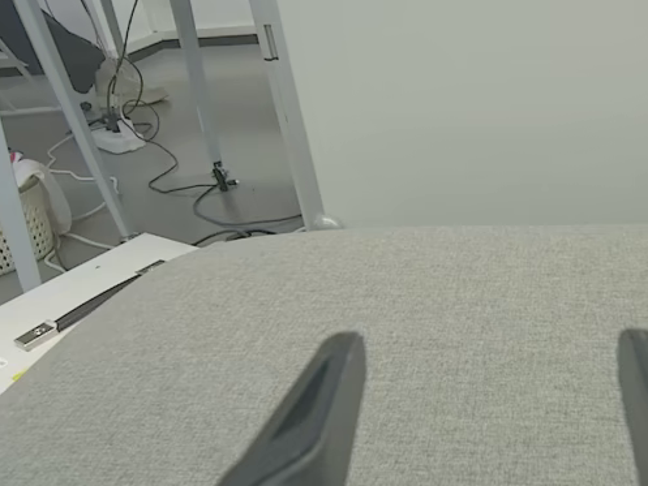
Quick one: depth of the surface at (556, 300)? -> Roughly 301 millimetres from the viewpoint.
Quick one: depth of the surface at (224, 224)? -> Roughly 1319 millimetres from the viewpoint.
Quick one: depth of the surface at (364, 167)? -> Roughly 669 millimetres from the viewpoint.
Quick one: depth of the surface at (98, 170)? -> Roughly 1272 millimetres from the viewpoint.
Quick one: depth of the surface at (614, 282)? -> Roughly 306 millimetres from the viewpoint.
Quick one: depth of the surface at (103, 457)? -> Roughly 281 millimetres from the viewpoint.
